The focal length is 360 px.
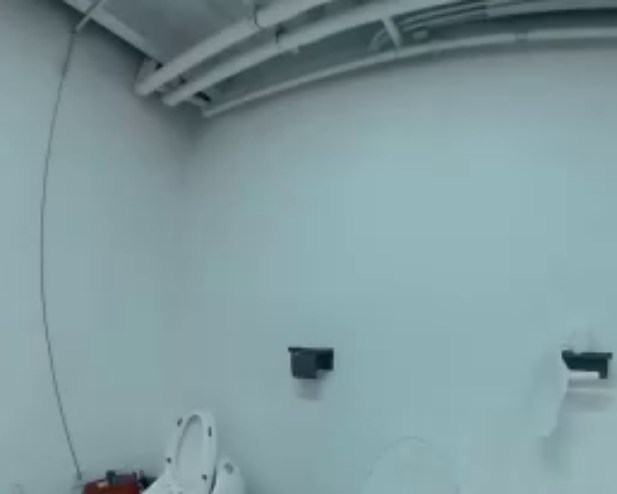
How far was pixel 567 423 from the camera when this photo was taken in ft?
3.131

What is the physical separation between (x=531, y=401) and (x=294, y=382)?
3.547ft

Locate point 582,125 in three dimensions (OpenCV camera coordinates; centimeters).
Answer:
(105.7, -56.1, 120.4)

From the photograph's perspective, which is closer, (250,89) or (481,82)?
(481,82)

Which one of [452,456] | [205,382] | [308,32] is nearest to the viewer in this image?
[452,456]

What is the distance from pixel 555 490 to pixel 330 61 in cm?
233.3

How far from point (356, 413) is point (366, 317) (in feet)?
1.395

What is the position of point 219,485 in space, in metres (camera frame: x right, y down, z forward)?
(-0.435, 0.972, 1.377)

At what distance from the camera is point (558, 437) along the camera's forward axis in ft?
3.146

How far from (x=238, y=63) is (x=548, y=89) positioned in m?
1.542

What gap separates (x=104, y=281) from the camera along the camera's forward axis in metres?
1.981

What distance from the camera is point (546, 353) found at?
1071 millimetres

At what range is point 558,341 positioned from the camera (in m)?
1.057

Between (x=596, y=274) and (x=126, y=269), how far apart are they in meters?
2.310

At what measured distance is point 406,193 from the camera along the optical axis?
157.4 cm

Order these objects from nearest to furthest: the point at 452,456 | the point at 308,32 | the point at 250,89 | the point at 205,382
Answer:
1. the point at 452,456
2. the point at 308,32
3. the point at 205,382
4. the point at 250,89

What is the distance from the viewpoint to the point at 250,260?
201.1cm

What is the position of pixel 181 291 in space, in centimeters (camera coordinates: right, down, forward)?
(-78.6, 25.3, 230.7)

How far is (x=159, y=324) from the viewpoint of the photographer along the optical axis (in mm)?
2197

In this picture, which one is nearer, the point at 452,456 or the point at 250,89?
the point at 452,456

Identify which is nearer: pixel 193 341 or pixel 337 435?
pixel 337 435

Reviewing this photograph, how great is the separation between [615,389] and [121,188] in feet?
8.503

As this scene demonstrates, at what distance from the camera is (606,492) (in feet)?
2.595
